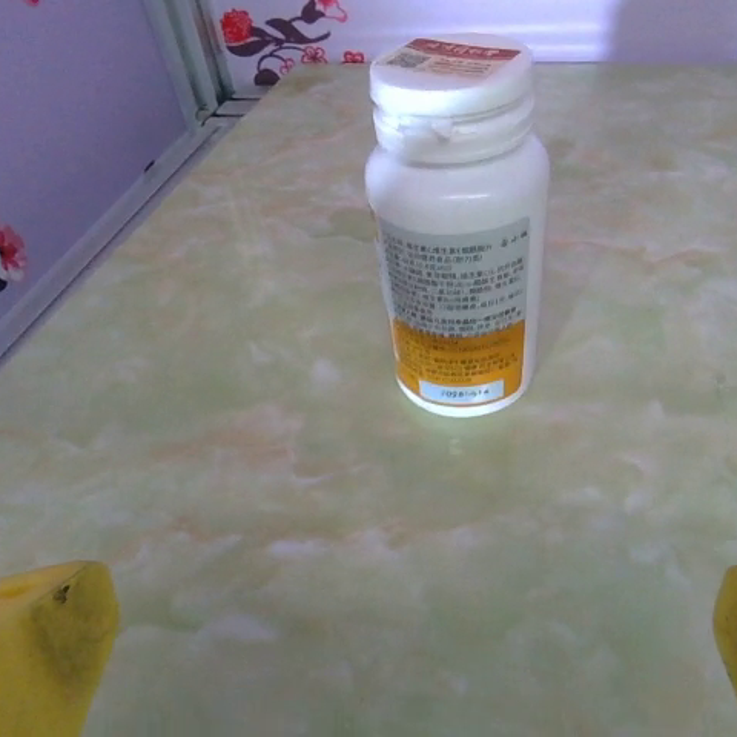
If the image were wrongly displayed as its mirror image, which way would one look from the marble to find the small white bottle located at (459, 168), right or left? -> left
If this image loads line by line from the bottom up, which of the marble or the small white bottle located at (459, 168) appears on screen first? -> the marble
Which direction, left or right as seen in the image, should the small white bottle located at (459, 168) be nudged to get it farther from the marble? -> right
